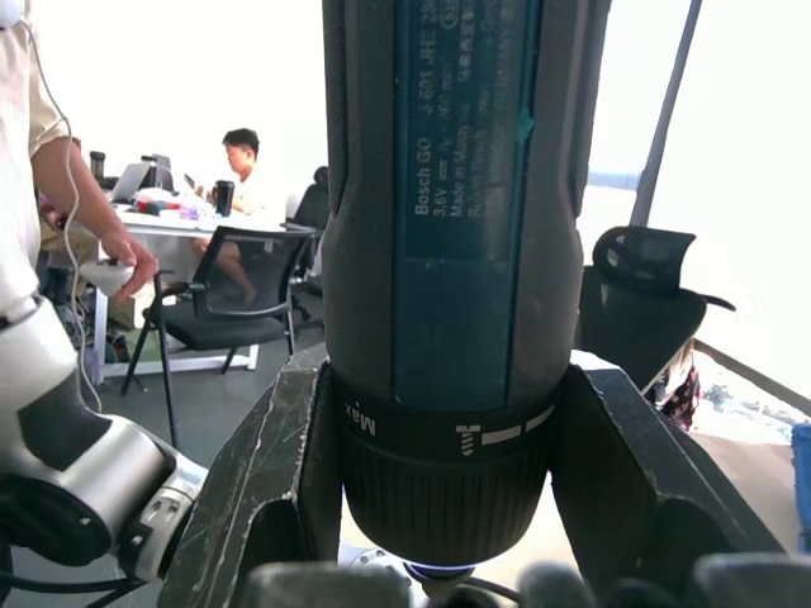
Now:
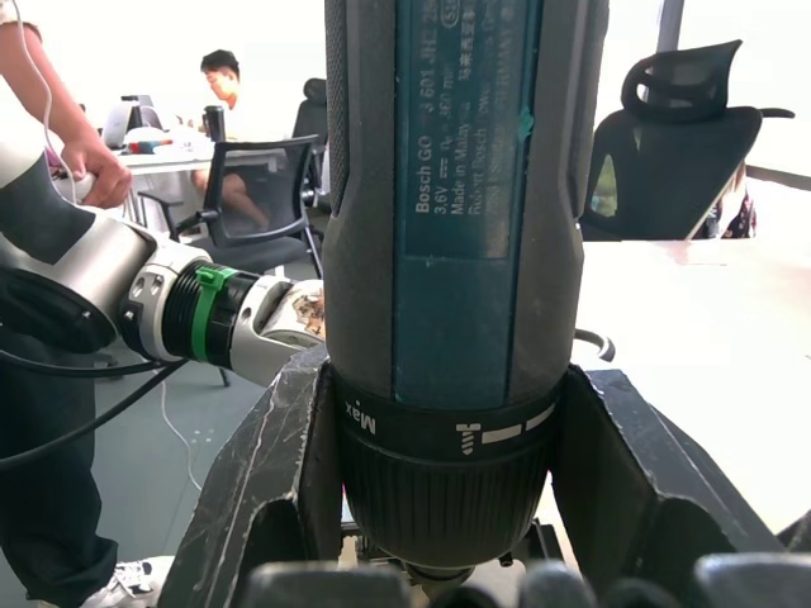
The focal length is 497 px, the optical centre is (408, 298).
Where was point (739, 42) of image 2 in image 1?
[693, 236]
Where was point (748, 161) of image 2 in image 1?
[695, 337]
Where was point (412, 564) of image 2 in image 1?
on the gripper
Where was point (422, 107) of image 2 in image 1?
moved
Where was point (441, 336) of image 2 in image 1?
moved
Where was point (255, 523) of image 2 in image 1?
on the gripper
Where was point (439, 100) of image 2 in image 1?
moved
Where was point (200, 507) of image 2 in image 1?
on the gripper
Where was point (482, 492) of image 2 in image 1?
on the gripper
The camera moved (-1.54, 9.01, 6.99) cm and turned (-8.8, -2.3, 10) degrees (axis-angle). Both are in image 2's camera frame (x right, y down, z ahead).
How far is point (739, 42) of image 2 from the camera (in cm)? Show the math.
Match in image 1: (693, 236)
Lens distortion: small
Corrected for the turn = (693, 236) rotated by (8.8, 2.3, -10) degrees = (709, 100)
Disparity in y = 100 − 42 = 58 px
Pixels from centre = 100 − 298 = -198 px
Depth = (focal length × move down − pixels from centre × move ahead) ÷ disparity = (497 × 9.01 − (-198) × 6.99) ÷ 58 = (4477.97 − (-1384.02)) ÷ 58 = 5861.99 ÷ 58 = 101.1 cm
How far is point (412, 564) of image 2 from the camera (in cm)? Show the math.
Match in image 1: it moves with the camera, so can't triangulate
Depth ≈ 8.8 cm
